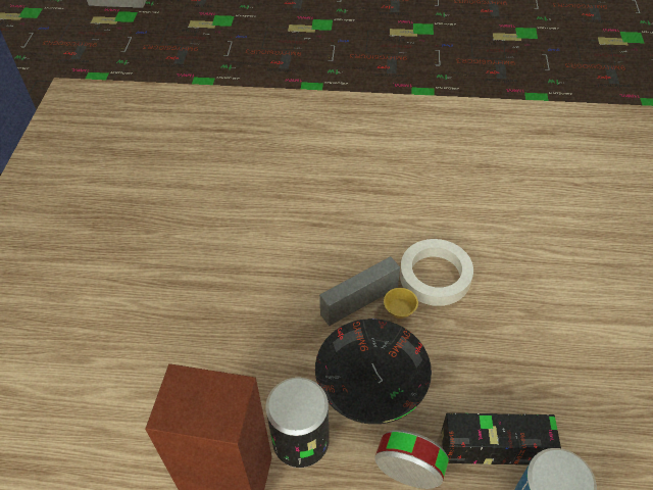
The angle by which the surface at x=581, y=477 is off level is 0 deg.
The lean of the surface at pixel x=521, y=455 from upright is 0 deg.
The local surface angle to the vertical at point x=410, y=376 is 36 deg.
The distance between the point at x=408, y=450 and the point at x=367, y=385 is 6 inches.
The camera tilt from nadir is 39 deg.
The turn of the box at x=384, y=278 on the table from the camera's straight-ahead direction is 58 deg.
